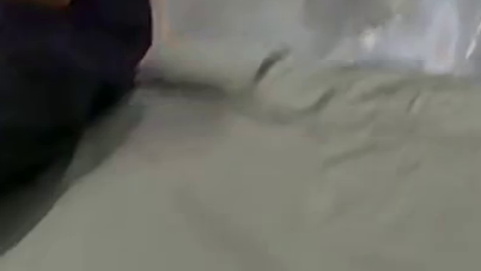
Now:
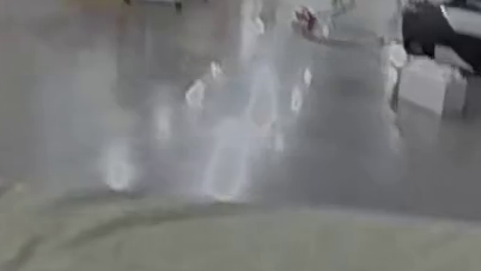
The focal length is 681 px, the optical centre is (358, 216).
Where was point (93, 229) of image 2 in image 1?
[383, 88]
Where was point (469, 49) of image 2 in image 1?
out of view
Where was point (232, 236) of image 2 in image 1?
out of view
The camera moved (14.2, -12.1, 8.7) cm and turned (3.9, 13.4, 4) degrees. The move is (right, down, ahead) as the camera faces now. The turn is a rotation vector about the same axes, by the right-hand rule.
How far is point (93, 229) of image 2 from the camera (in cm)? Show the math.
In image 1: (383, 88)
Lens distortion: too large to triangulate
Depth by eye ≈ 82.1 cm
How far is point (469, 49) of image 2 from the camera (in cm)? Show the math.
In image 1: out of view, so can't triangulate
Depth by eye ≈ 384.7 cm
